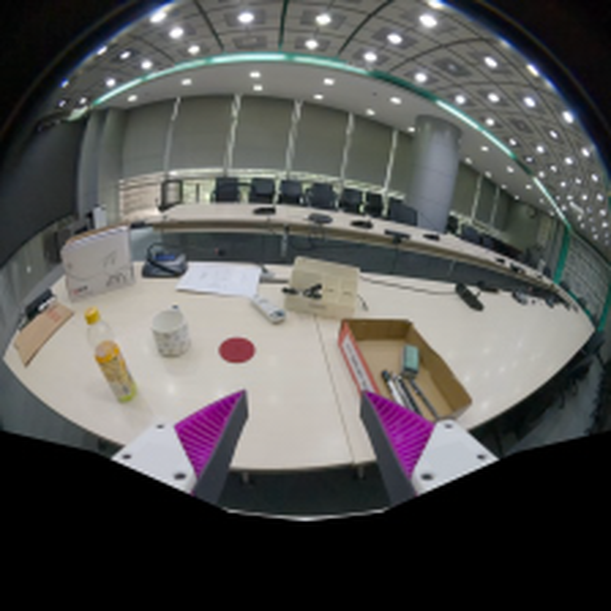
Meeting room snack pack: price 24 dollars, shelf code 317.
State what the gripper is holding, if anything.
The gripper is open and isn't holding anything.

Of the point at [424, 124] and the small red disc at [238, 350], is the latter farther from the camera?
no

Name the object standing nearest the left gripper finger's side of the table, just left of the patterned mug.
It is a plastic bottle with a yellow-orange label.

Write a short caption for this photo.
Robot gripper facing a conference room table

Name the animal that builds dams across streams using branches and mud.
The beaver

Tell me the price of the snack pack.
The snack pack costs 24 dollars.

